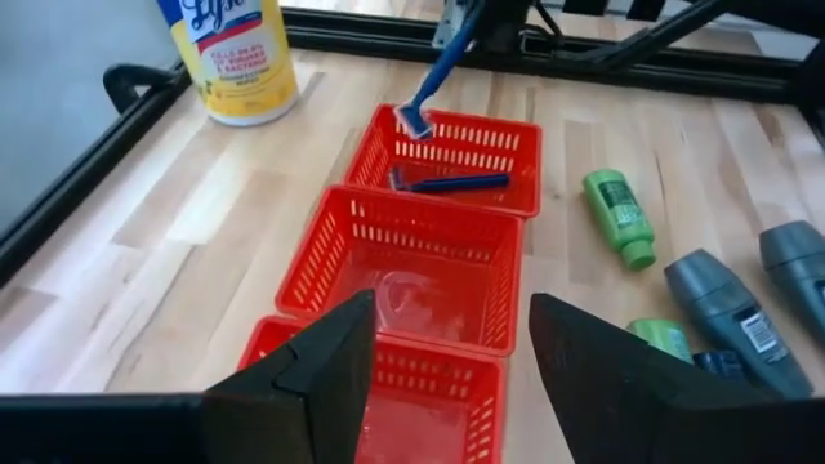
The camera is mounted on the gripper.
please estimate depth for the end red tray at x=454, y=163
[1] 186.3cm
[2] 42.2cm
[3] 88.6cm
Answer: 2
